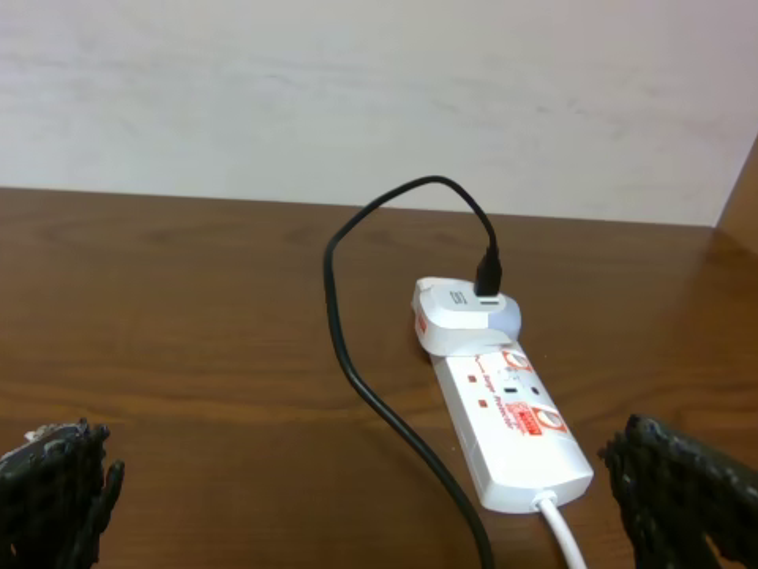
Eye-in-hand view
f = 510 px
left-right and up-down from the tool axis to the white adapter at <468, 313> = 3 inches right, 4 inches down
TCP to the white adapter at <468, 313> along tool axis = 9 inches
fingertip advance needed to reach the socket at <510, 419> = 7 inches
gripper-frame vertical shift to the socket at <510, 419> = 5 inches down
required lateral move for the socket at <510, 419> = right
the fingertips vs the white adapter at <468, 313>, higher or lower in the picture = lower
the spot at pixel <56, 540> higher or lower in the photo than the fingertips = lower
